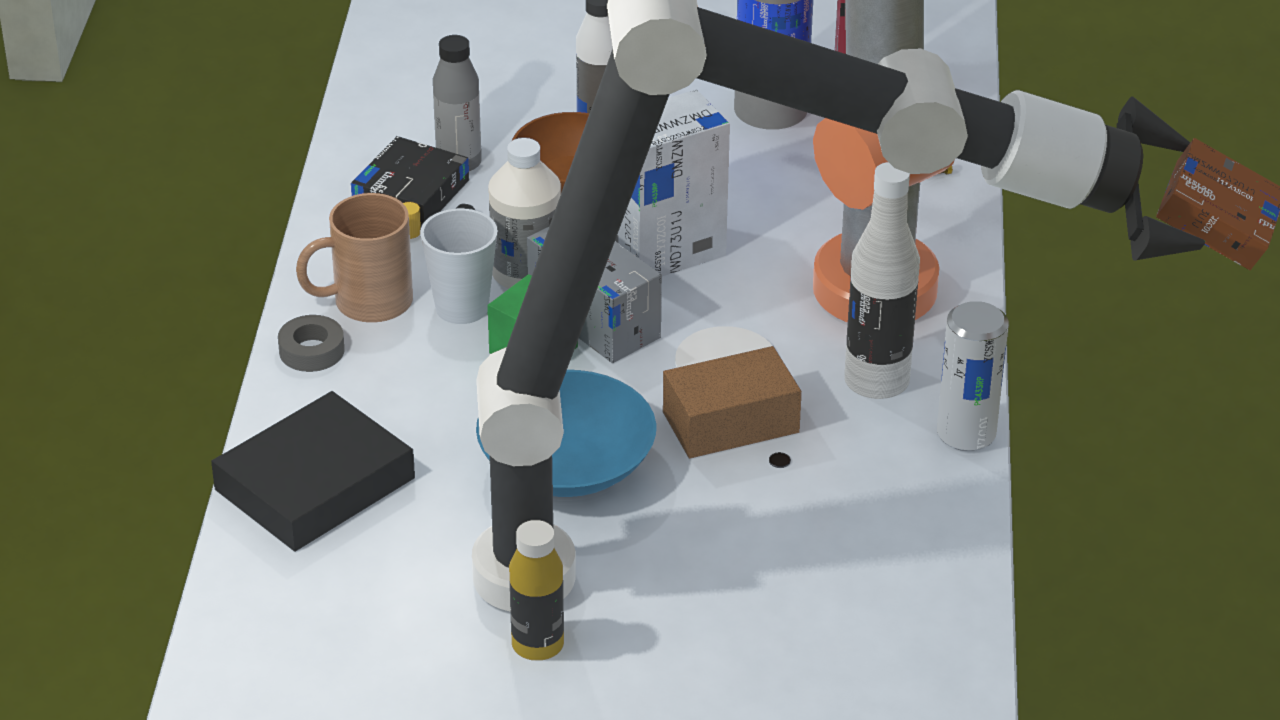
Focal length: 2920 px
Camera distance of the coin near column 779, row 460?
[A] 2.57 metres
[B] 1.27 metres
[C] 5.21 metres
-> [A] 2.57 metres
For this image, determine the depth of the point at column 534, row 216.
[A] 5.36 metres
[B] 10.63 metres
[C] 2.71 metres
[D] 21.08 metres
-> [C] 2.71 metres
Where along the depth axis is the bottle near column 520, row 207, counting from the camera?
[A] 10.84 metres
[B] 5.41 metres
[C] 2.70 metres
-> [C] 2.70 metres
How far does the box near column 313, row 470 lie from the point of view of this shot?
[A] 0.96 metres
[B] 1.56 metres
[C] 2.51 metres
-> [C] 2.51 metres
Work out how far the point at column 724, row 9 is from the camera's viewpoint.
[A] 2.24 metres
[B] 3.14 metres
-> [B] 3.14 metres
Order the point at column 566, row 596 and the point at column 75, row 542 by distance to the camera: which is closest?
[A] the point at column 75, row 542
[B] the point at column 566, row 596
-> [B] the point at column 566, row 596
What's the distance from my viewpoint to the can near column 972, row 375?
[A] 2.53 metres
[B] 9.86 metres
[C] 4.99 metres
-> [A] 2.53 metres
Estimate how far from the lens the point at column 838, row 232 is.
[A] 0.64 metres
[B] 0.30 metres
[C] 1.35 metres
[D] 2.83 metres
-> [D] 2.83 metres
